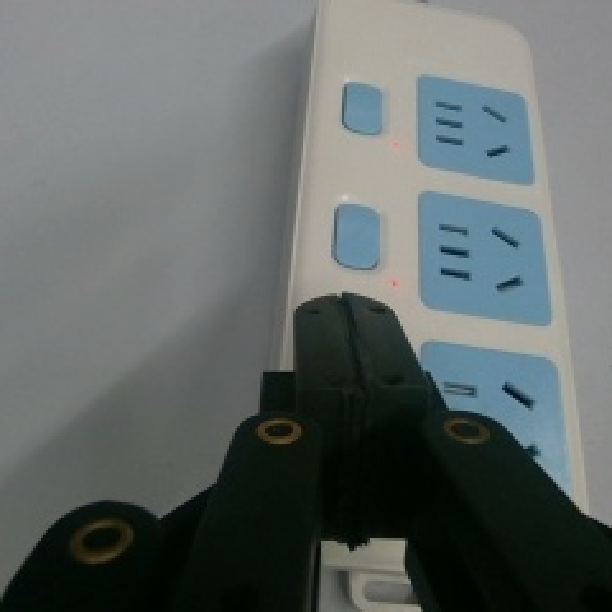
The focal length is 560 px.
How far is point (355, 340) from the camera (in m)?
0.089
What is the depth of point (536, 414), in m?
0.127
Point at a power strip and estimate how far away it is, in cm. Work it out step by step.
Location: (424, 192)
Edges: (286, 255), (557, 255)
Size in the image = 557 - 286 = 271 px
Physical size ~ 7.2 cm
Distance from the camera = focal length * physical size / size in the image = 560 * 7.2 / 271 = 14.9 cm
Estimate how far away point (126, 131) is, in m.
0.172
